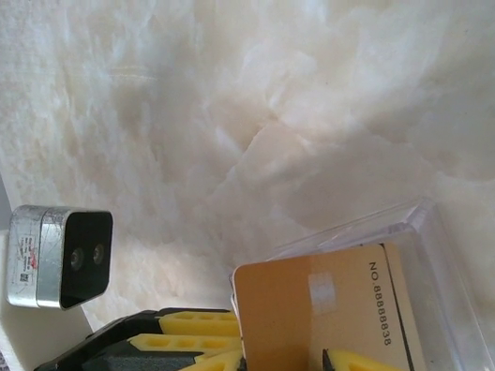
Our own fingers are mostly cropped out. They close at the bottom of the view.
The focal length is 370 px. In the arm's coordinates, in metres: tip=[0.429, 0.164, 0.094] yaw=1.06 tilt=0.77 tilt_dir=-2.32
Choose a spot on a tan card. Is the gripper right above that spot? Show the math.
Tan card: pixel (315, 309)
Spot straight below the gripper: (289, 368)
Offset right in the picture ≈ 0.001 m
Offset up in the picture ≈ 0.013 m
Picture right, in the arm's axes = (cos(yaw), sin(yaw)) = (cos(1.06), sin(1.06)) = (0.489, 0.872)
Picture up, in the arm's axes = (-sin(yaw), cos(yaw)) = (-0.872, 0.489)
Move = offset right × picture right + offset up × picture up = 0.001 × (0.489, 0.872) + 0.013 × (-0.872, 0.489) = (-0.011, 0.007) m
Target = tip + move = (0.429, 0.164) + (-0.011, 0.007) = (0.418, 0.171) m
Length of the move = √((-0.011)² + 0.007²) = 0.013 m
Lined up (within 0.02 m)? 0.013 < 0.02, so yes
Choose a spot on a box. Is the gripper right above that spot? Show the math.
Box: pixel (437, 272)
Spot straight below the gripper: (289, 368)
Offset right in the picture ≈ 0.005 m
Offset up in the picture ≈ 0.003 m
Picture right, in the arm's axes = (cos(yaw), sin(yaw)) = (cos(1.06), sin(1.06)) = (0.489, 0.872)
Picture up, in the arm's axes = (-sin(yaw), cos(yaw)) = (-0.872, 0.489)
Move = offset right × picture right + offset up × picture up = 0.005 × (0.489, 0.872) + 0.003 × (-0.872, 0.489) = (0.000, 0.006) m
Target = tip + move = (0.429, 0.164) + (0.000, 0.006) = (0.429, 0.170) m
Length of the move = √(0.000² + 0.006²) = 0.006 m
Lined up (within 0.02 m)? 0.006 < 0.02, so yes
